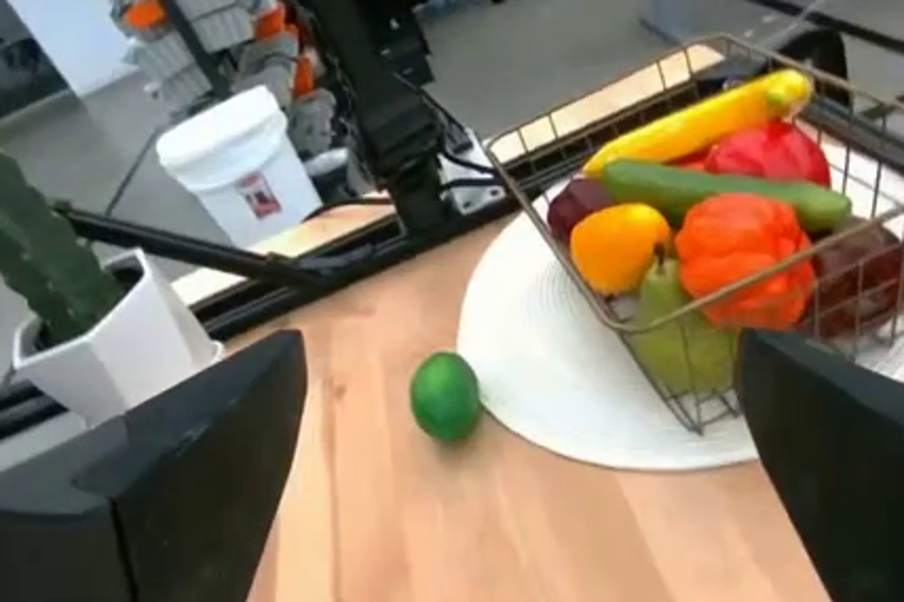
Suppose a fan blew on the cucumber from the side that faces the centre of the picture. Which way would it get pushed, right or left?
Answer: right
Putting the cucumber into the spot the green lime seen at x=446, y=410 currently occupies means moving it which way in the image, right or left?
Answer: left
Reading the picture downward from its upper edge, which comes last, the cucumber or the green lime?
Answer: the green lime
